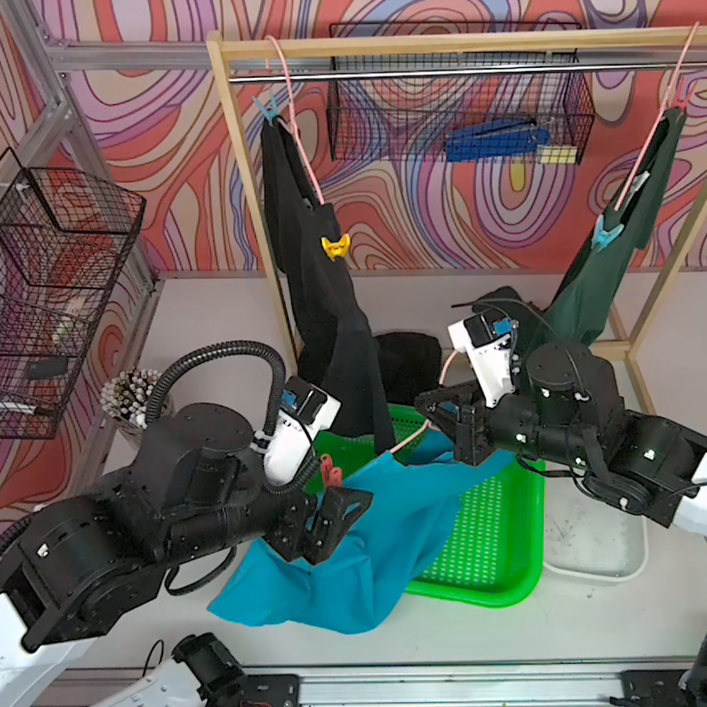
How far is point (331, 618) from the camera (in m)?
0.749
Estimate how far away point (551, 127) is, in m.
0.917
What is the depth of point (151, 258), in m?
1.227
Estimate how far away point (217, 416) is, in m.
0.451
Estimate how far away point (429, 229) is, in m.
1.193
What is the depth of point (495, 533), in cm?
89.3
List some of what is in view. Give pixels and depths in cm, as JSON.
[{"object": "black t-shirt", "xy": [344, 375], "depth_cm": 68.1}, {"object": "wooden clothes rack frame", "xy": [223, 47], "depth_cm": 60.6}, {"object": "pine cone", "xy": [114, 394], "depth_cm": 82.4}, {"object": "white plastic tray", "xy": [587, 536], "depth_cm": 89.3}, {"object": "dark green t-shirt", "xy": [575, 312], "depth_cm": 67.2}]
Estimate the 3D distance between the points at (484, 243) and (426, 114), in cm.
30.3
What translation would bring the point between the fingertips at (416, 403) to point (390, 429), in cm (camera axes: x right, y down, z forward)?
-3.2, 3.9, 6.6
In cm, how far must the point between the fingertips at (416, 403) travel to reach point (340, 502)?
19.2
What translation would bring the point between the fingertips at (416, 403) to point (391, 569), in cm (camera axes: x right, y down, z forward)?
-3.1, 22.0, 8.4
